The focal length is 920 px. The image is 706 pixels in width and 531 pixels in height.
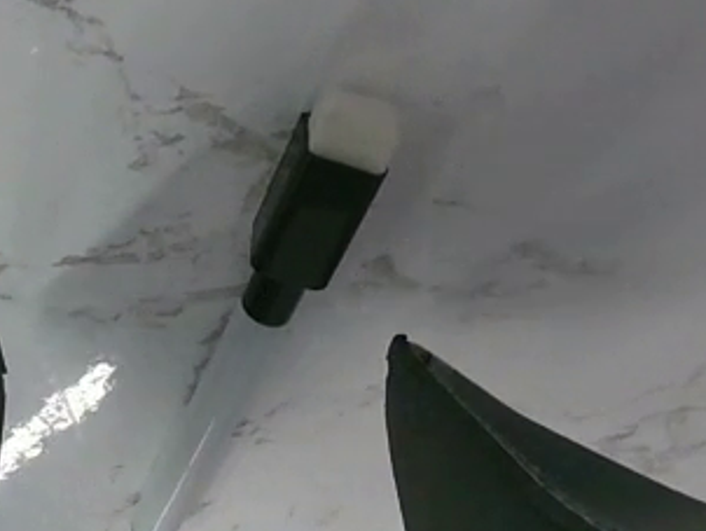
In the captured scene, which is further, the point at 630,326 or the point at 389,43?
the point at 630,326

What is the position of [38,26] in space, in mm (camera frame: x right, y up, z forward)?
(-45, 34, 125)

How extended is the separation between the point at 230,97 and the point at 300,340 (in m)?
0.050

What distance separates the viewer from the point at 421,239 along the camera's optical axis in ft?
0.498

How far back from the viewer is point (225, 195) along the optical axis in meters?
0.144

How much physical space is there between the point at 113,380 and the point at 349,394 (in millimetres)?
44

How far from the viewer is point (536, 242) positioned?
153 millimetres

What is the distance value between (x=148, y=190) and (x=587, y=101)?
0.220 feet

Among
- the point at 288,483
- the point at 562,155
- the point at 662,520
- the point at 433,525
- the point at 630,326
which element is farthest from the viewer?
the point at 288,483

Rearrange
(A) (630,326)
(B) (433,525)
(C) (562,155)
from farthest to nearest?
(A) (630,326) > (C) (562,155) > (B) (433,525)

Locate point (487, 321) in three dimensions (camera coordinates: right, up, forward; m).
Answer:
(0.023, -0.010, 0.163)

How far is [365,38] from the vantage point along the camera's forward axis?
12.9 centimetres

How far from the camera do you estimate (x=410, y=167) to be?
0.469ft

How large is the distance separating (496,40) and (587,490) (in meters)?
0.066

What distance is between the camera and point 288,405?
17.4 centimetres

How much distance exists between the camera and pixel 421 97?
0.136 metres

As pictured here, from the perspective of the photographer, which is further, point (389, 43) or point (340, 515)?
point (340, 515)

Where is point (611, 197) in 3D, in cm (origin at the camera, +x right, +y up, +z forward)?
(3.9, 1.1, 14.9)

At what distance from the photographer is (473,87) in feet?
0.444

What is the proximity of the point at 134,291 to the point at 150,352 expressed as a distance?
14mm

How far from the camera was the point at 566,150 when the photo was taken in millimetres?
143

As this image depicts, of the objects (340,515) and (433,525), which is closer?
(433,525)

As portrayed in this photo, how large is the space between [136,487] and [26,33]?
0.102 meters
